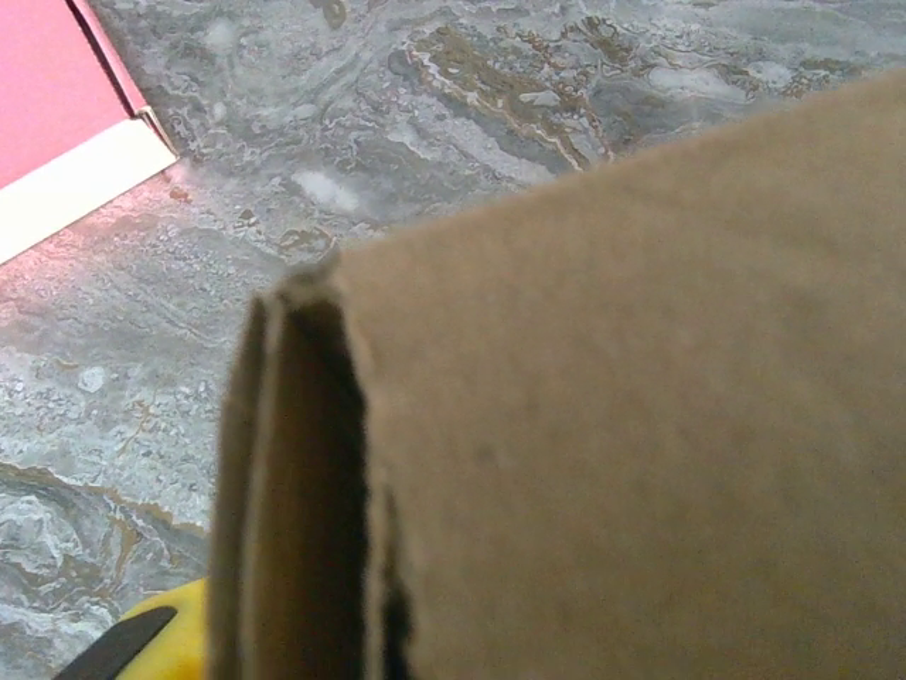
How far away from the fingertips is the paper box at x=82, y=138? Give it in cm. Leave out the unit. 21.9
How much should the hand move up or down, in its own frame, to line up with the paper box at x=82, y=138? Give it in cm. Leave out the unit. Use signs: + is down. -5.1
